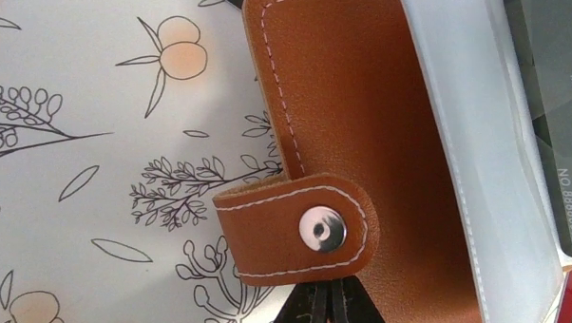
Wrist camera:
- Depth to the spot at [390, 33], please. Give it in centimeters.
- Roughly 9 centimetres from the viewpoint.
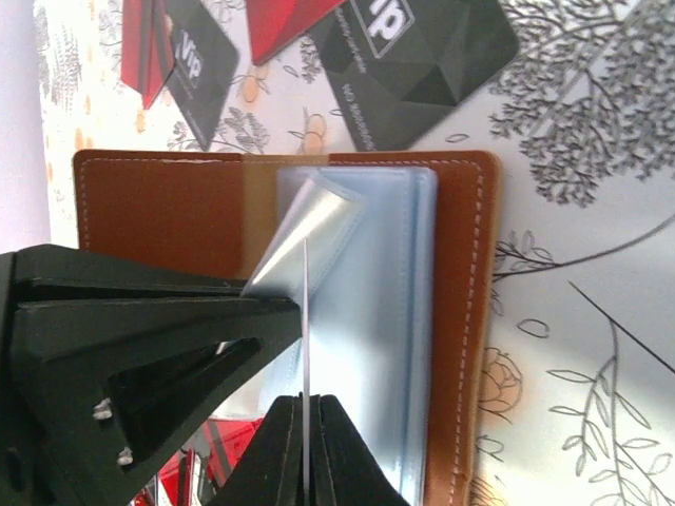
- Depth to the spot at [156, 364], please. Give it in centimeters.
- Roughly 14 centimetres from the viewpoint.
